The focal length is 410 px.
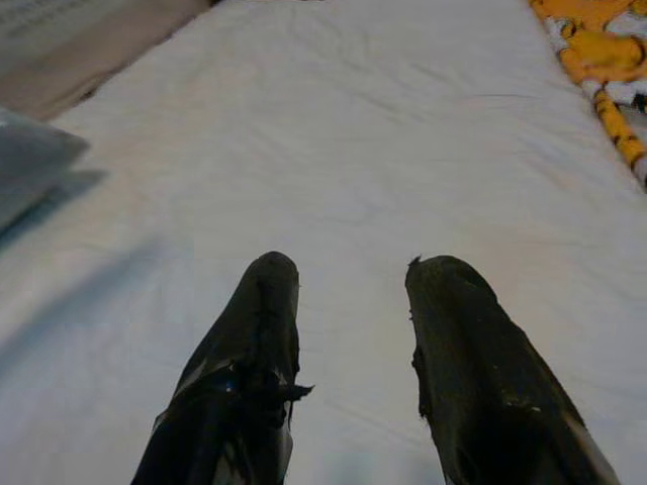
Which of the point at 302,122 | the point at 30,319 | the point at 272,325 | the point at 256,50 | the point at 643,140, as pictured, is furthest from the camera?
the point at 256,50

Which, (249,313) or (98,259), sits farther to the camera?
(98,259)

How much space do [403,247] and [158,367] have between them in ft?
0.68

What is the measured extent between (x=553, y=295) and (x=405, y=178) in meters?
0.17

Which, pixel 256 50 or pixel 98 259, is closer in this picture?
pixel 98 259

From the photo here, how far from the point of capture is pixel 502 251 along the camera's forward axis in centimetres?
33.1

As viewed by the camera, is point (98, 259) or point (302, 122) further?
point (302, 122)

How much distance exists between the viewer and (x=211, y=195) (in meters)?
0.41

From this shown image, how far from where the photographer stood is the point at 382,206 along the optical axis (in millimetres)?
383

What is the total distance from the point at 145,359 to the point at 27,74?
0.53m

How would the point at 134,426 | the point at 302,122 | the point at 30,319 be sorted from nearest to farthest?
the point at 134,426 < the point at 30,319 < the point at 302,122

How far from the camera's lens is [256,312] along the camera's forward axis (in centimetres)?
7.4

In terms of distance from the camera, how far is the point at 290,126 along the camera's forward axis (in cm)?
50.5

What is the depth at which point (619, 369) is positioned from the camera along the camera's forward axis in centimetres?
25.4

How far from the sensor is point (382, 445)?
23.5 cm

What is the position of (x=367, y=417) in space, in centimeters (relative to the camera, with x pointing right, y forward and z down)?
(2.8, 24.7, 10.6)

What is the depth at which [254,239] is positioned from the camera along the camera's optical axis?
0.36 meters

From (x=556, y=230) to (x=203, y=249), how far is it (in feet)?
0.98

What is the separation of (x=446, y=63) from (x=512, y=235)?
363 millimetres

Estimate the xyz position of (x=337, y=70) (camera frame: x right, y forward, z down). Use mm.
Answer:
(24, 613, -256)

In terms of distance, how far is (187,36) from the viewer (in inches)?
31.10

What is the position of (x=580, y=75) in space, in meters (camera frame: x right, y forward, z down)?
(0.328, 0.516, -0.210)

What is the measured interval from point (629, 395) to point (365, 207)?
0.23 m
